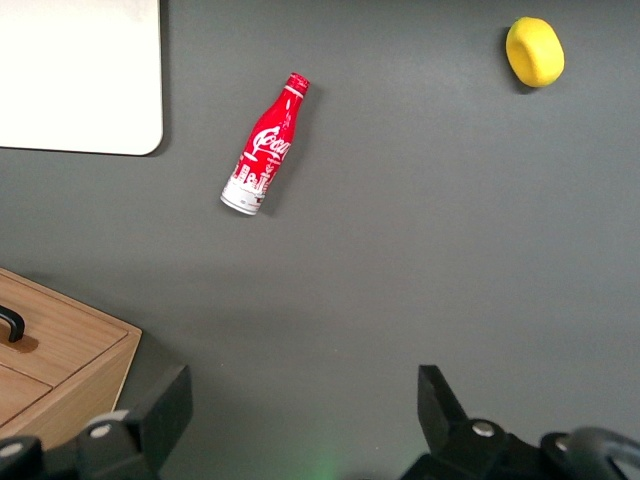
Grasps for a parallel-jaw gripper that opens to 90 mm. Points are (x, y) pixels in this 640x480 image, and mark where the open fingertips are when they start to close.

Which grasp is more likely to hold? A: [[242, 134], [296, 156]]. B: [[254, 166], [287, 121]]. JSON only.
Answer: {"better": "A", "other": "too_narrow"}

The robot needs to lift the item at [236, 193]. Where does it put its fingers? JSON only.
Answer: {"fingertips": [[246, 131], [294, 157]]}

